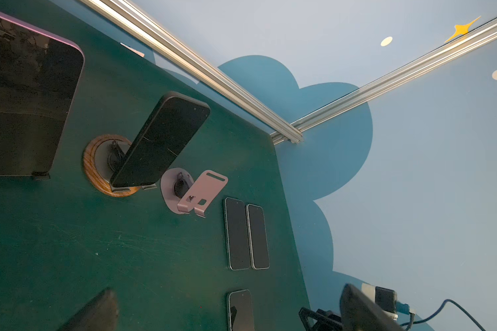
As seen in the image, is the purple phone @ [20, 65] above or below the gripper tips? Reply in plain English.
The purple phone @ [20, 65] appears above the gripper tips in the image.
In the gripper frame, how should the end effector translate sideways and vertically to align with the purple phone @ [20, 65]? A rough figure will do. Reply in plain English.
The sideways and vertical offset from the gripper's axis to the purple phone @ [20, 65] is 16 centimetres to the left and 8 centimetres up.
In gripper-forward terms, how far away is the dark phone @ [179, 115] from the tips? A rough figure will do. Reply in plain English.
Counting only the direction the gripper points, the dark phone @ [179, 115] is ahead of the jaw tips by 18 centimetres.
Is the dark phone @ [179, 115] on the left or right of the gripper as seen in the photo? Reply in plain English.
To reach the dark phone @ [179, 115], the hand has to go left.
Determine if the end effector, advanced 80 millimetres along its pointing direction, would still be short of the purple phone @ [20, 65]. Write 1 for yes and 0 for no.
1
